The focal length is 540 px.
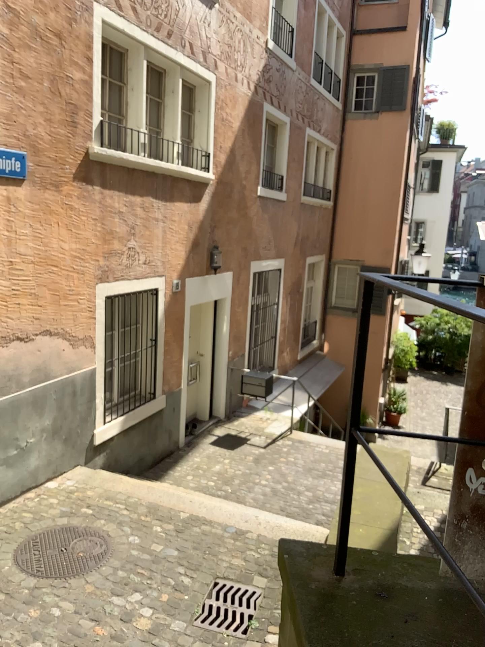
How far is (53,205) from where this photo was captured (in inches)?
190

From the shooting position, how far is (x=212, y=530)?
4.55 meters

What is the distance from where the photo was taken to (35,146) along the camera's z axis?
4535 mm

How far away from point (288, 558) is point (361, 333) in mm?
742

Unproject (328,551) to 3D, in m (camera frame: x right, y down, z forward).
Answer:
(0.27, 0.73, 1.71)

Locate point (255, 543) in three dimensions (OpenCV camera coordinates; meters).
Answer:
(0.09, 1.81, 4.40)

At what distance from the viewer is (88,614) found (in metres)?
3.43

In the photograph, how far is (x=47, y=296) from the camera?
4.90 meters

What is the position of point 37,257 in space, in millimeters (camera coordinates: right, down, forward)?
(-1804, -559, 4738)

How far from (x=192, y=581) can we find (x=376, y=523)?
142 centimetres

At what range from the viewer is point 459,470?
1590 mm

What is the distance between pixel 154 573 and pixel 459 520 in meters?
2.95

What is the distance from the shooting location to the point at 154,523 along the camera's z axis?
4637 millimetres

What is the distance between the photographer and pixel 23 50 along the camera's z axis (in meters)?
4.25

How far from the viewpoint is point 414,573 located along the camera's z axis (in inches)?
64.8
